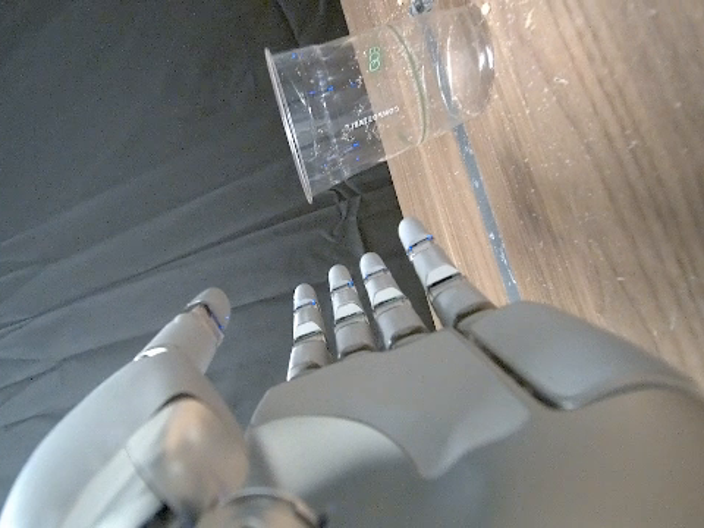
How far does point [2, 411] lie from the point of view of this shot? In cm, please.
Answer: 48.1
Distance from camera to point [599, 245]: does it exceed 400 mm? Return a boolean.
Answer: False
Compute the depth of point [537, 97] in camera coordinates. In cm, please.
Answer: 17.5
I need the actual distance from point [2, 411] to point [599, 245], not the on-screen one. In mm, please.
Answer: 829
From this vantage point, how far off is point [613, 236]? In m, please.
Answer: 0.155
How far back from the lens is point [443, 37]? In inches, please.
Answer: 7.8
